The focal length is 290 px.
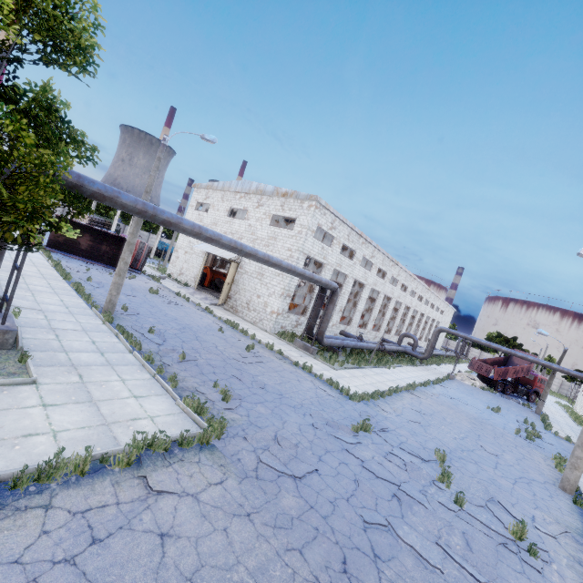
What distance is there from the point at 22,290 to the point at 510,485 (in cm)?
2184

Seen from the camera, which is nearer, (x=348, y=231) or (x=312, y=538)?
(x=312, y=538)

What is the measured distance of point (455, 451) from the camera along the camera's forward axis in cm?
1240

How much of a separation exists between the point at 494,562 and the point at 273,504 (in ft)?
17.1

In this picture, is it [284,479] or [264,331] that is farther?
[264,331]

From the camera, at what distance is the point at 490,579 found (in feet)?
20.0

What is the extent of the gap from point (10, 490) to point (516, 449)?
812 inches

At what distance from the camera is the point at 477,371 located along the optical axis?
36.2 metres

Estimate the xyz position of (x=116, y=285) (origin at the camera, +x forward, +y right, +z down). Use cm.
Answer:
(1395, -839, -28)

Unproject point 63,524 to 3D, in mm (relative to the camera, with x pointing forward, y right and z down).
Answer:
(4293, -3361, 3428)

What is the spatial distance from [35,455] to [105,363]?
4396mm

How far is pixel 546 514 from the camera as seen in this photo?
973cm

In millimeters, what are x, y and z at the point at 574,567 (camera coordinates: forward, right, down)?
(7457, 7236, 7073)

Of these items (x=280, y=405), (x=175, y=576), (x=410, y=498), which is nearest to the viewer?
(x=175, y=576)

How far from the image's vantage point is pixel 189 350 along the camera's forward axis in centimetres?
1313

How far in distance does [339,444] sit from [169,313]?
518 inches

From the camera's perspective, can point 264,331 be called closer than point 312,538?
No

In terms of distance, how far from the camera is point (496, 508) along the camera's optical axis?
8.85 meters

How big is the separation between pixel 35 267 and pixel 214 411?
16960 millimetres

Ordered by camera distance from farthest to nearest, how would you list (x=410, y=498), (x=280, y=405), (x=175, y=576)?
(x=280, y=405)
(x=410, y=498)
(x=175, y=576)

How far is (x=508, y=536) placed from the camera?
7609 mm

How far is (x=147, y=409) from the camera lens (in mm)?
7734

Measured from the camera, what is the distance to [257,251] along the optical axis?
46.1 feet
